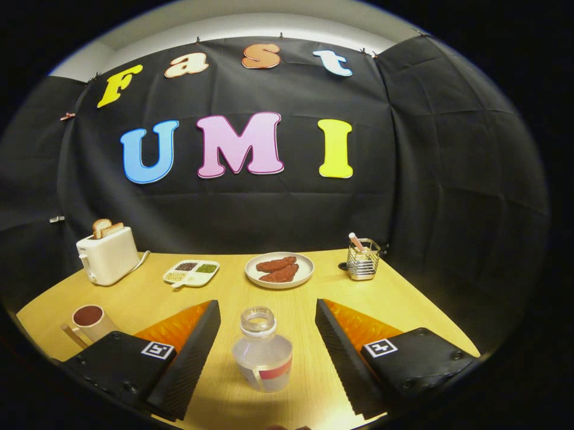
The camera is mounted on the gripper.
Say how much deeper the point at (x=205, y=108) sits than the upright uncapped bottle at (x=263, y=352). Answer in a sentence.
That's about 52.9 cm.
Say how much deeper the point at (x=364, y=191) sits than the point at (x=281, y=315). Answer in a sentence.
That's about 49.2 cm.
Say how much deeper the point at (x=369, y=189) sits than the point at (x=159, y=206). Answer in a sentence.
That's about 14.6 cm.
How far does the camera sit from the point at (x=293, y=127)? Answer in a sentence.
It's roughly 74.6 cm from the lens.
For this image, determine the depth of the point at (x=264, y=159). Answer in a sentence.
The depth is 74.7 cm.
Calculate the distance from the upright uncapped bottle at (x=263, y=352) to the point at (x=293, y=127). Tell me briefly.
About 83.4 cm.
